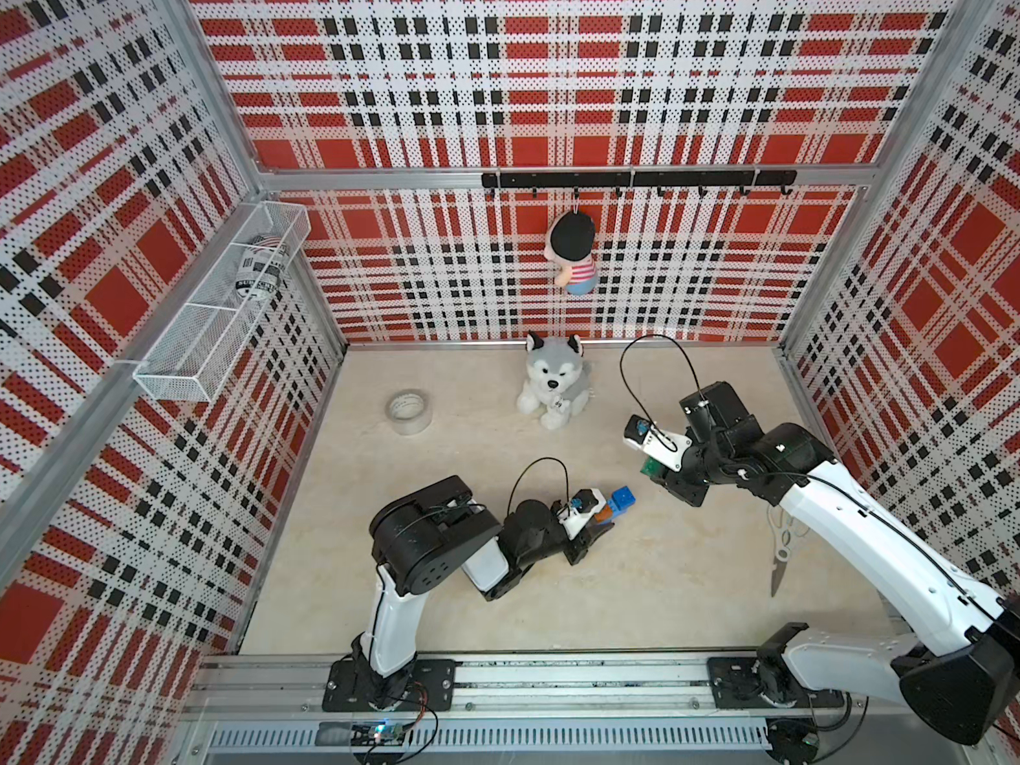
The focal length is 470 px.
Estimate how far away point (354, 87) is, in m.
0.805
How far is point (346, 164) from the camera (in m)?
0.907
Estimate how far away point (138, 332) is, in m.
0.661
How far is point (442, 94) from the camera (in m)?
0.816
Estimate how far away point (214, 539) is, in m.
0.807
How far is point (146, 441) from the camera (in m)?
0.677
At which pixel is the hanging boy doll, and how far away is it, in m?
(570, 239), 0.944 m
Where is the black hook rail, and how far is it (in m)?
(742, 179), 0.901 m
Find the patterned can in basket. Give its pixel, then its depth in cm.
(264, 261), 79.1 cm
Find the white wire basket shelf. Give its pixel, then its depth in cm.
(191, 358), 69.8 cm
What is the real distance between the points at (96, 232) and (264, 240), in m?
0.251
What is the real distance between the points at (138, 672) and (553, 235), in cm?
94.7
